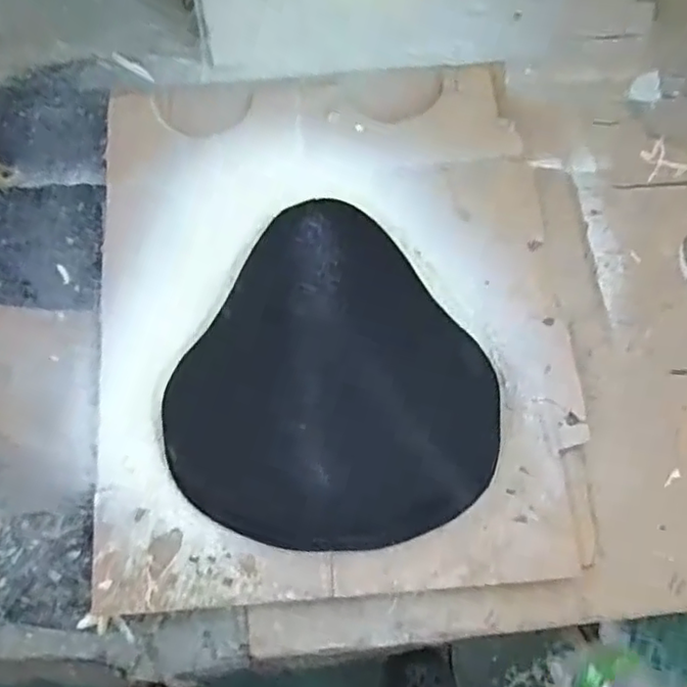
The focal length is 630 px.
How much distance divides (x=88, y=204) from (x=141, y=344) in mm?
204

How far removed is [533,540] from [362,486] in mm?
177

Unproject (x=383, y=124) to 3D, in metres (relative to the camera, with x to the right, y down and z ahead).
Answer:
(0.051, -0.279, 0.803)

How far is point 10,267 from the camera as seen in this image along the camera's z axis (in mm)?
734

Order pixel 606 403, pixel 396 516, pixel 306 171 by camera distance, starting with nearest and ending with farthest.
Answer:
pixel 396 516 → pixel 606 403 → pixel 306 171

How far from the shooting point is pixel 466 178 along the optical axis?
0.78 metres

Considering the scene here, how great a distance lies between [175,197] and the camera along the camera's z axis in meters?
0.75

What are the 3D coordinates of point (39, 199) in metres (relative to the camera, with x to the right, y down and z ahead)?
(-0.367, -0.174, 0.763)

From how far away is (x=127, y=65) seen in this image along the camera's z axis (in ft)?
2.76

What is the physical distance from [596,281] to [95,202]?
2.009 ft

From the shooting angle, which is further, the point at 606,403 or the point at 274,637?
the point at 606,403

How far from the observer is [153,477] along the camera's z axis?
64.4 centimetres

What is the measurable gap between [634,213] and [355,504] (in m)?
0.50

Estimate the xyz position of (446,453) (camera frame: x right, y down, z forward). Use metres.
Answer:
(0.102, 0.109, 0.629)

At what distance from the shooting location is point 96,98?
2.714 ft

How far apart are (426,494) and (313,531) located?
117mm

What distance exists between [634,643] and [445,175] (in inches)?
41.21

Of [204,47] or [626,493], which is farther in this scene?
[204,47]

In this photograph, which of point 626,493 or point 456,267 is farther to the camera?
point 456,267

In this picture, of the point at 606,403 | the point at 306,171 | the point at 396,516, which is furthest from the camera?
the point at 306,171

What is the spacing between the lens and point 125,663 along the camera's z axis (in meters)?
0.63

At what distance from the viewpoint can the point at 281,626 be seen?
2.031 feet

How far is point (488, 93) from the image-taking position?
812 mm
